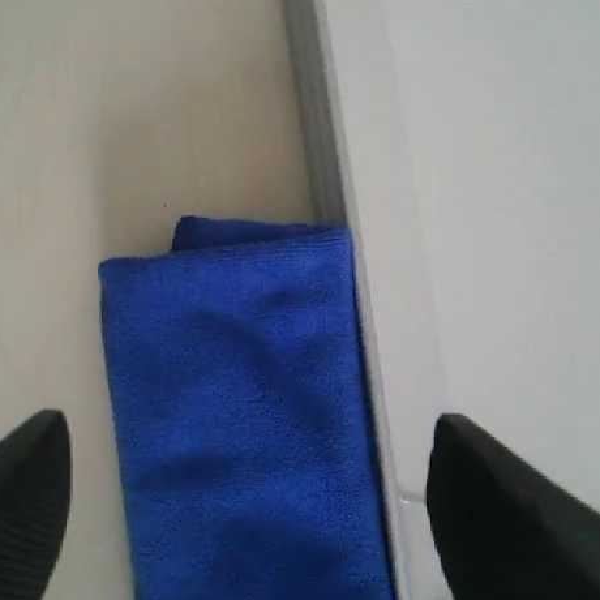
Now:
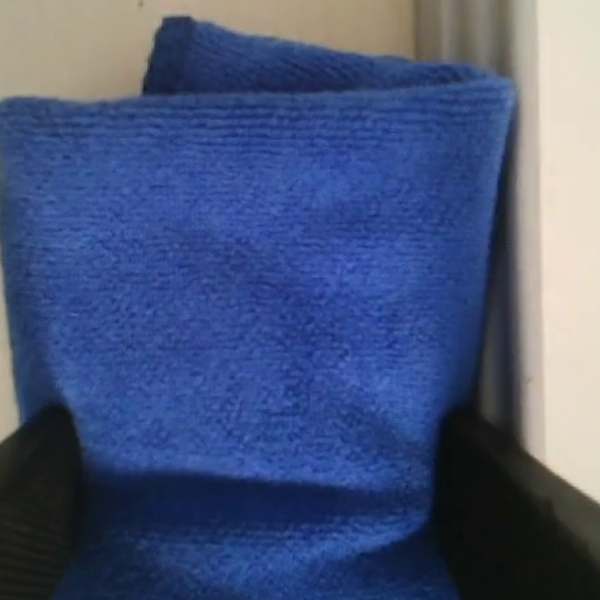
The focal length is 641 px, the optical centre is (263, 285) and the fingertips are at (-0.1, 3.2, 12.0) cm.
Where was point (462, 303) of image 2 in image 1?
[343, 336]
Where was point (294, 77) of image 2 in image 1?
[245, 236]
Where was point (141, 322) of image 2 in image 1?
[182, 359]
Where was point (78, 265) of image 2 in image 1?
[149, 334]
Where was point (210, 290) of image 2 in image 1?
[216, 339]
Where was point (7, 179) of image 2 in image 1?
[109, 295]
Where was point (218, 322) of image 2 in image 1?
[220, 355]
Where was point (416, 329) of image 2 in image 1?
[321, 351]
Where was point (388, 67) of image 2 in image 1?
[289, 229]
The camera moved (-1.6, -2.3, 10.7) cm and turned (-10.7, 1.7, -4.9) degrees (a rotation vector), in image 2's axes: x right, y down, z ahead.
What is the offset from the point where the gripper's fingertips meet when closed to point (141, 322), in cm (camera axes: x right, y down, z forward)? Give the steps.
Match in image 1: (182, 359)
Lens distortion: small
Without the rotation = (182, 359) rotated by (10.7, -1.7, 4.9) degrees = (162, 231)
Shift in y = 231 - 322 = -91 px
Pixels from centre = 231 - 285 = -54 px
Depth = (focal length * move down - pixels from centre * move ahead) / shift = (641 * (-2.3) - (-54) * 10.7) / (-91) = (-1474.3 - (-577.8)) / (-91) = -896.5 / (-91) = 9.9 cm
Right of the camera = (x - centre x) * depth / focal length = (141 - 263) * 9.9 / 641 = -1.9 cm
Down from the camera = (y - centre y) * depth / focal length = (322 - 285) * 9.9 / 641 = 0.6 cm
From the fingertips = (right, down, depth) - fingertips = (-1.9, 0.6, 9.9) - (-0.1, 3.2, 12.0) = (-1.8, -2.6, -2.1) cm
Between the fingers? no
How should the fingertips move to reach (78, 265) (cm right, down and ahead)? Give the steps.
Match in image 1: (149, 334)
Lens distortion: small
Without the rotation = (149, 334) rotated by (10.7, -1.7, 4.9) degrees = (130, 203)
Shift in y = 203 - 265 = -62 px
Pixels from centre = 203 - 285 = -82 px
Depth = (focal length * move down - pixels from centre * move ahead) / shift = (641 * (-2.3) - (-82) * 10.7) / (-62) = (-1474.3 - (-877.4)) / (-62) = -596.9 / (-62) = 9.6 cm
Right of the camera = (x - centre x) * depth / focal length = (78 - 263) * 9.6 / 641 = -2.8 cm
Down from the camera = (y - centre y) * depth / focal length = (265 - 285) * 9.6 / 641 = -0.3 cm
From the fingertips = (right, down, depth) - fingertips = (-2.8, -0.3, 9.6) - (-0.1, 3.2, 12.0) = (-2.7, -3.5, -2.4) cm
Between the fingers? no
